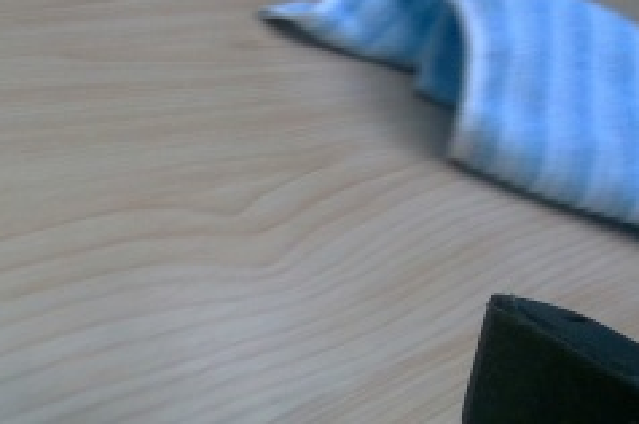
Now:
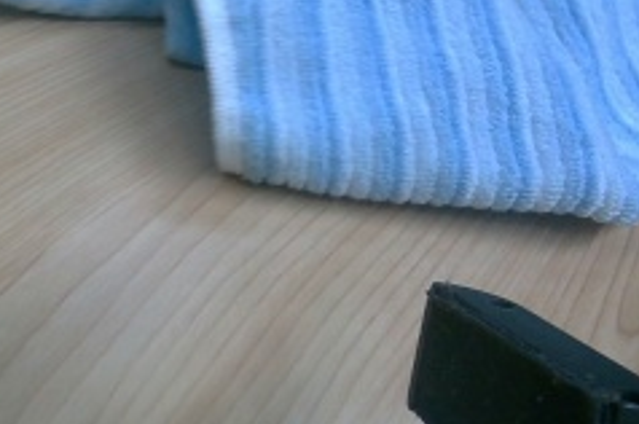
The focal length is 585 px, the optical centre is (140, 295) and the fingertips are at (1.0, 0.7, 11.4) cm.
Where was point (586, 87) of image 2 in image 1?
out of view
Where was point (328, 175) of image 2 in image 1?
[532, 173]
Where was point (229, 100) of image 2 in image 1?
[476, 101]
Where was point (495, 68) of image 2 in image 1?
out of view
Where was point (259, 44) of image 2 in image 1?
[505, 72]
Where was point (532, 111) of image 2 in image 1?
out of view
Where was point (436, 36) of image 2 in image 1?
[634, 97]
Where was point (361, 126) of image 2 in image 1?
[564, 142]
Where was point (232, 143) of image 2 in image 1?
[468, 132]
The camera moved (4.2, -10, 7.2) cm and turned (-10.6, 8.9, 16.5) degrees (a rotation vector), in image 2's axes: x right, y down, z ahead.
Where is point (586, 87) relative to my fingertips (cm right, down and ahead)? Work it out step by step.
Same point in image 1: out of view, so can't triangulate
Depth by eye ≈ 17.9 cm
Right of the camera ≈ 13.8 cm
Down from the camera ≈ -6.5 cm
Offset = (right, down, depth) − fingertips = (13.8, -6.5, 17.9) − (1.0, 0.7, 11.4) = (12.8, -7.2, 6.5) cm
Would the fingertips close on that exact spot? no
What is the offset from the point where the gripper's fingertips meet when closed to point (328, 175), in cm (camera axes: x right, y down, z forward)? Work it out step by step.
Same point in image 1: (532, 173)
Lens distortion: small
Without the rotation = (532, 173) rotated by (10.6, -8.9, -16.5) degrees = (372, -24)
Parallax in y = -24 − 175 = -199 px
Pixels from centre = -24 − 295 = -319 px
Depth = (focal length × move down − pixels from centre × move ahead) / parallax = (585 × (-10) − (-319) × 7.2) / (-199) = (-5850 − (-2296.8)) / (-199) = -3553.2 / (-199) = 17.9 cm
Right of the camera = (x − centre x) × depth / focal length = (328 − 140) × 17.9 / 585 = 5.8 cm
Down from the camera = (y − centre y) × depth / focal length = (175 − 295) × 17.9 / 585 = -3.7 cm
Offset = (right, down, depth) − fingertips = (5.8, -3.7, 17.9) − (1.0, 0.7, 11.4) = (4.8, -4.4, 6.5) cm
Would the fingertips close on that exact spot? no
